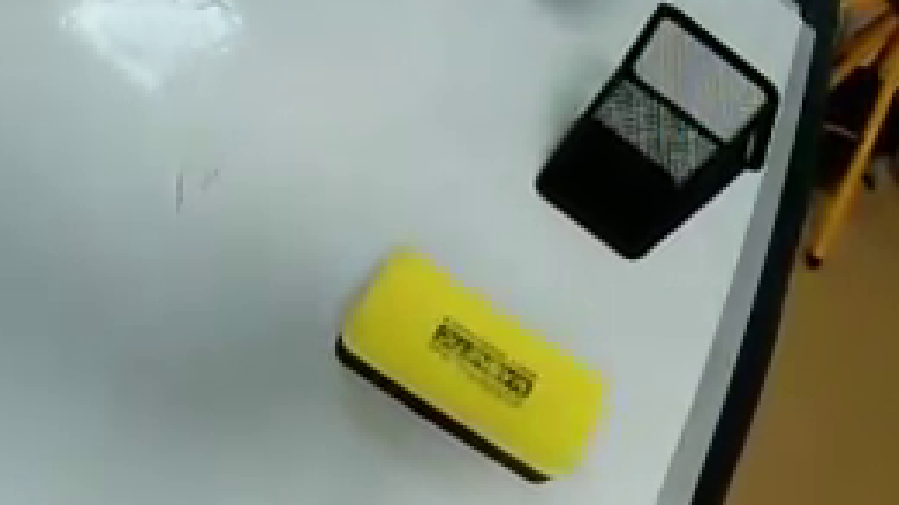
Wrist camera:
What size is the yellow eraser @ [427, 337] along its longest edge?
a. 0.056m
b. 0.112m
b
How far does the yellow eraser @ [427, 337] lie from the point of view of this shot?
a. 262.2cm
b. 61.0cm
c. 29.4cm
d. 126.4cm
c
